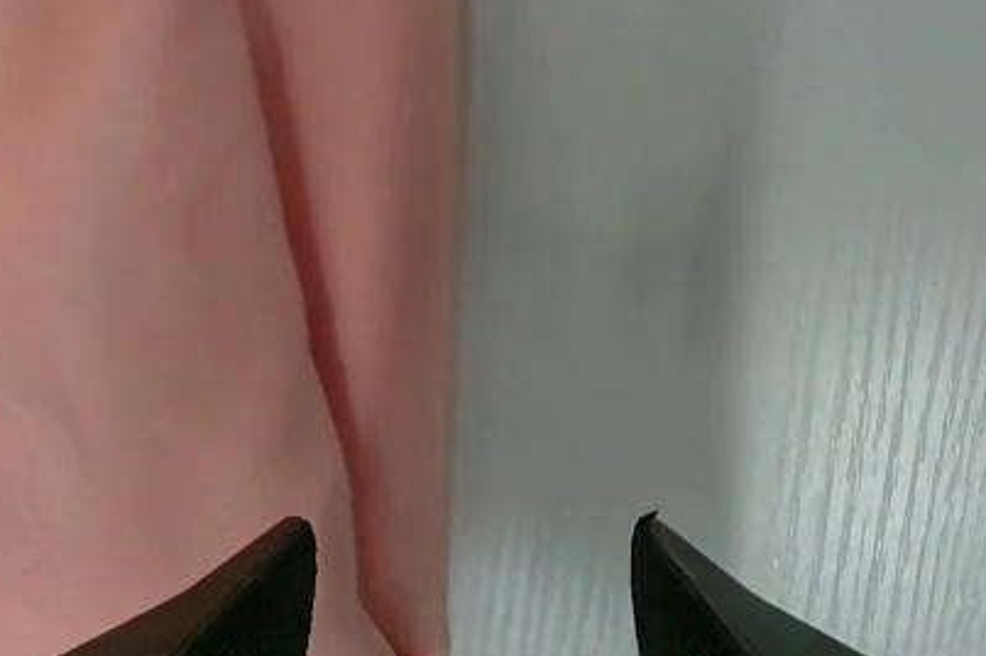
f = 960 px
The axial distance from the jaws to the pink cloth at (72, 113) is 0.065 m.
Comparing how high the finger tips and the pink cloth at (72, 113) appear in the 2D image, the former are lower.
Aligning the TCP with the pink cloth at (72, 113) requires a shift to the left.
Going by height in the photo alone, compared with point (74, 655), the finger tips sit higher.
